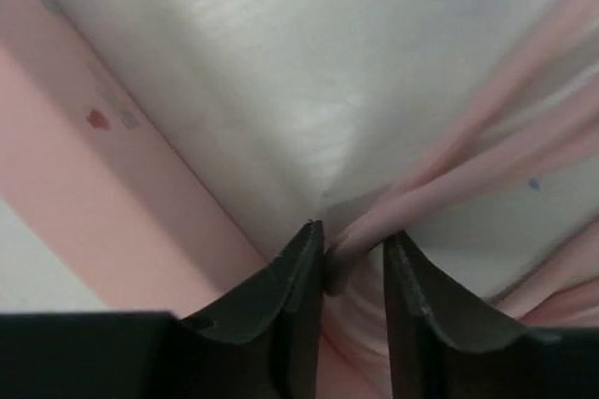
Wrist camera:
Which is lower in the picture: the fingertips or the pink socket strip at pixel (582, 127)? The fingertips are lower in the picture.
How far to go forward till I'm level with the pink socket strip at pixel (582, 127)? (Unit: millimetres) Around 5 mm to go.
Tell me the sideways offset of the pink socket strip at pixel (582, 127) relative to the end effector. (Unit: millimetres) Maybe 58 mm right.
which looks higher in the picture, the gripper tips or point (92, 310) The gripper tips are higher in the picture.
